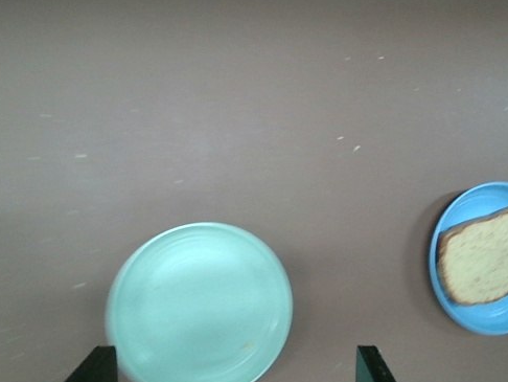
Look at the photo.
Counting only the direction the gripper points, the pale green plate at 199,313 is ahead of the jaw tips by 29.3 cm.
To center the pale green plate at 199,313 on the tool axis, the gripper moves 6.4 cm to the left and 9.2 cm down.
